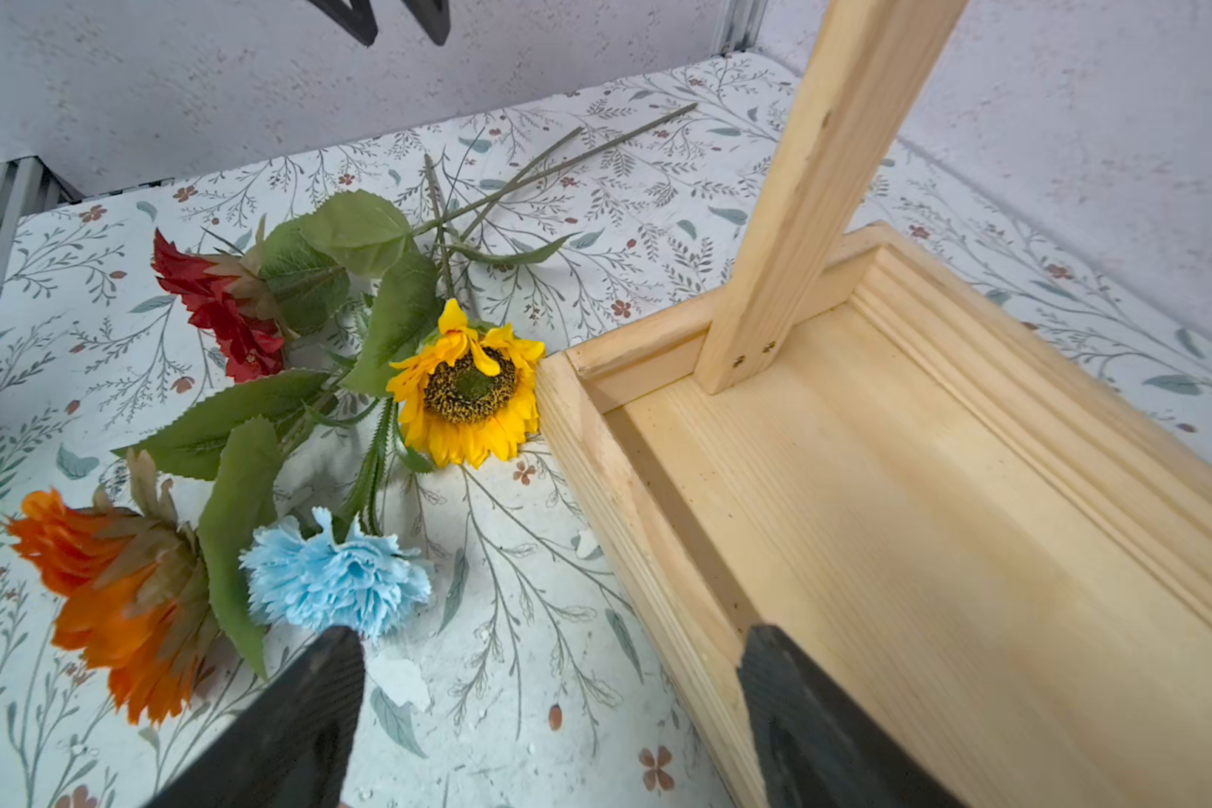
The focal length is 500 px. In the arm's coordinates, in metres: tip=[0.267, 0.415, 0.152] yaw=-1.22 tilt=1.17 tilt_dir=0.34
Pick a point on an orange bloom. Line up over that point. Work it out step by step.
Orange bloom: at (116, 559)
Where the gripper would land: (549, 743)
Gap right in the picture ~ -0.147 m
Gap up in the picture ~ 0.040 m
Picture right, in the arm's axes = (cos(yaw), sin(yaw)) = (cos(-1.22), sin(-1.22)) = (0.344, -0.939)
Picture up, in the arm's axes = (-sin(yaw), cos(yaw)) = (0.939, 0.344)
Move = gap right * picture right + gap up * picture up = -0.147 * (0.344, -0.939) + 0.040 * (0.939, 0.344) = (-0.013, 0.152) m
Goal = tip + move = (0.267, 0.415) + (-0.013, 0.152) = (0.254, 0.567) m
Length of the move = sqrt((-0.013)**2 + 0.152**2) = 0.153 m
Lined up already (within 0.02 m)? 0.153 >= 0.02, so no
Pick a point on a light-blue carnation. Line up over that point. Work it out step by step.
Light-blue carnation: at (318, 584)
Where the gripper would land: (549, 743)
Gap right in the picture ~ -0.086 m
Gap up in the picture ~ 0.040 m
Picture right, in the arm's axes = (cos(yaw), sin(yaw)) = (cos(-1.22), sin(-1.22)) = (0.344, -0.939)
Picture up, in the arm's axes = (-sin(yaw), cos(yaw)) = (0.939, 0.344)
Move = gap right * picture right + gap up * picture up = -0.086 * (0.344, -0.939) + 0.040 * (0.939, 0.344) = (0.008, 0.095) m
Goal = tip + move = (0.267, 0.415) + (0.008, 0.095) = (0.275, 0.510) m
Length of the move = sqrt(0.008**2 + 0.095**2) = 0.095 m
Lined up already (within 0.02 m)? 0.095 >= 0.02, so no
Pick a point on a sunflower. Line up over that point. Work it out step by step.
Sunflower: at (461, 387)
Where the gripper would land: (549, 743)
Gap right in the picture ~ -0.046 m
Gap up in the picture ~ 0.136 m
Picture right, in the arm's axes = (cos(yaw), sin(yaw)) = (cos(-1.22), sin(-1.22)) = (0.344, -0.939)
Picture up, in the arm's axes = (-sin(yaw), cos(yaw)) = (0.939, 0.344)
Move = gap right * picture right + gap up * picture up = -0.046 * (0.344, -0.939) + 0.136 * (0.939, 0.344) = (0.112, 0.090) m
Goal = tip + move = (0.267, 0.415) + (0.112, 0.090) = (0.379, 0.505) m
Length of the move = sqrt(0.112**2 + 0.090**2) = 0.144 m
Lined up already (within 0.02 m)? 0.144 >= 0.02, so no
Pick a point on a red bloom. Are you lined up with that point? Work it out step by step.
Red bloom: at (249, 337)
Where the gripper would land: (549, 743)
Gap right in the picture ~ -0.153 m
Gap up in the picture ~ 0.150 m
Picture right, in the arm's axes = (cos(yaw), sin(yaw)) = (cos(-1.22), sin(-1.22)) = (0.344, -0.939)
Picture up, in the arm's axes = (-sin(yaw), cos(yaw)) = (0.939, 0.344)
Move = gap right * picture right + gap up * picture up = -0.153 * (0.344, -0.939) + 0.150 * (0.939, 0.344) = (0.088, 0.195) m
Goal = tip + move = (0.267, 0.415) + (0.088, 0.195) = (0.355, 0.610) m
Length of the move = sqrt(0.088**2 + 0.195**2) = 0.214 m
Lined up (within 0.02 m)? 0.214 >= 0.02, so no
